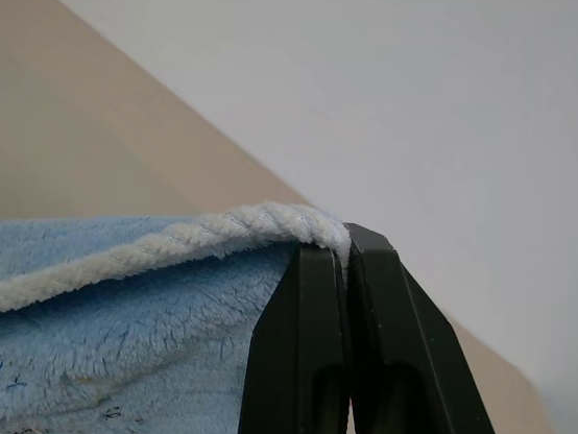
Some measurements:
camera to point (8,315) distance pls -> 9.7 centimeters
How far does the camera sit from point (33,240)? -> 10.4 centimeters
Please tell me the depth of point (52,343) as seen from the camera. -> 9.5 centimeters
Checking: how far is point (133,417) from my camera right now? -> 10.6 centimeters
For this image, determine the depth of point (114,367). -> 9.6 centimeters
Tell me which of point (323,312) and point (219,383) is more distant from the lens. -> point (219,383)
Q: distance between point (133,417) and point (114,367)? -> 2.0 centimeters
